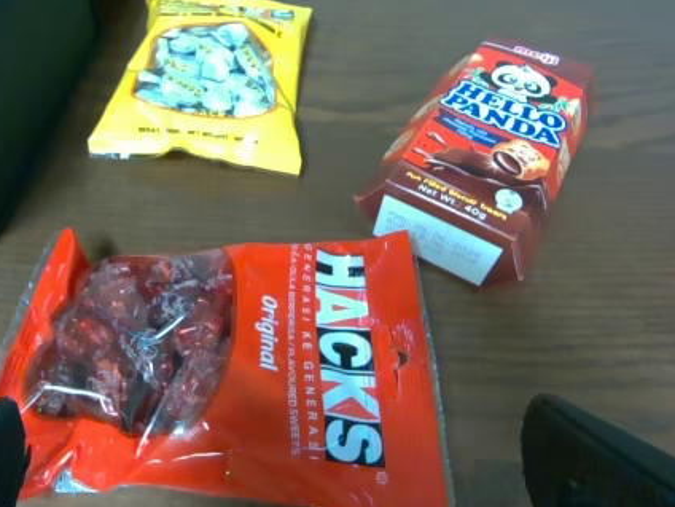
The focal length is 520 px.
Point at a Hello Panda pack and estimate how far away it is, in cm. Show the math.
Pixel: (464, 190)
Endpoints: (408, 123), (559, 187)
Size in pixels = √((559 − 408)² + (187 − 123)²) = 164 px
True size ≈ 7.6 cm
Distance from the camera = focal length × true size / size in pixels = 520 × 7.6 / 164 = 24.1 cm
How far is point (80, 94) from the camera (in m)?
0.309
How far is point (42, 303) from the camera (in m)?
0.197
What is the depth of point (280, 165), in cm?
27.0
